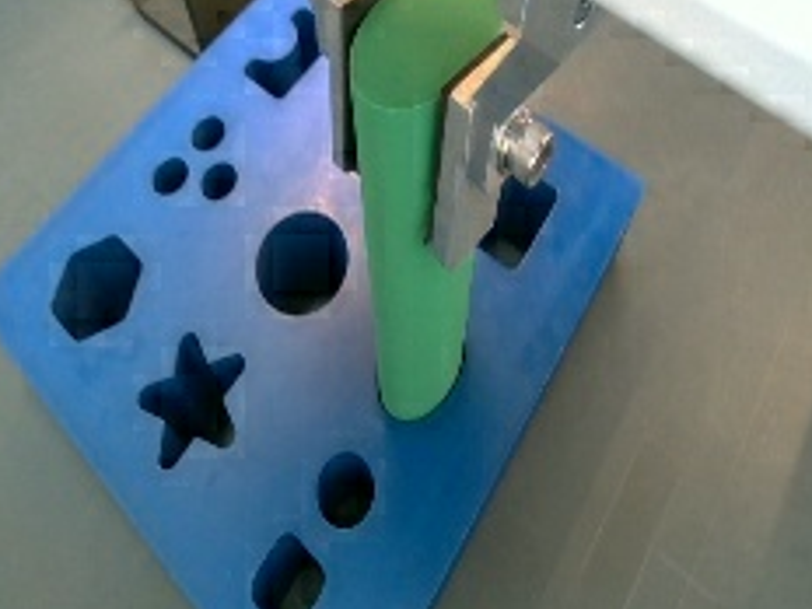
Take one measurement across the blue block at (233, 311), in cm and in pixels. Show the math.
Real size ≈ 23.0 cm
Endpoints: (65, 206), (498, 476)
Apparent size = √((498 − 65)² + (476 − 206)²) = 510 px
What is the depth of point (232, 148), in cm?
28.3
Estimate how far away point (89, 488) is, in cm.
27.0
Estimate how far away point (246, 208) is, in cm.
26.8
